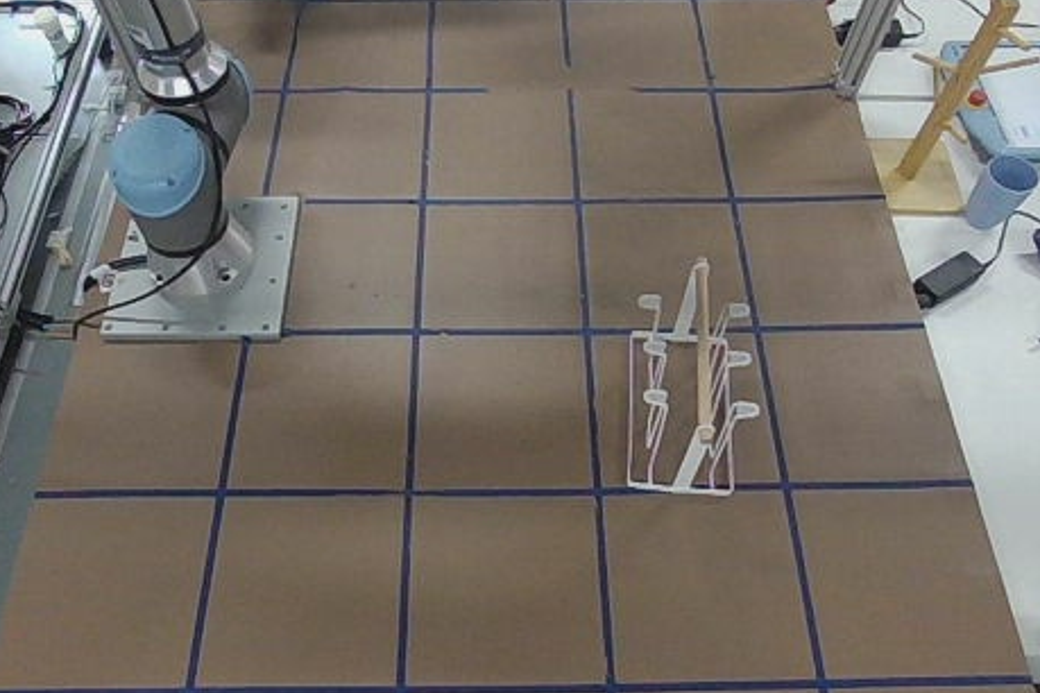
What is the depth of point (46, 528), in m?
1.039
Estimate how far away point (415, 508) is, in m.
1.053
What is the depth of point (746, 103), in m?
1.400
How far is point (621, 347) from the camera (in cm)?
116.7
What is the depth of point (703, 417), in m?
0.914
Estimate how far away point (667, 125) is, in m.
1.381
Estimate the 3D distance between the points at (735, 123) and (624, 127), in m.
0.183
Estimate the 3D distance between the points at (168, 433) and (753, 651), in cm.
78.1
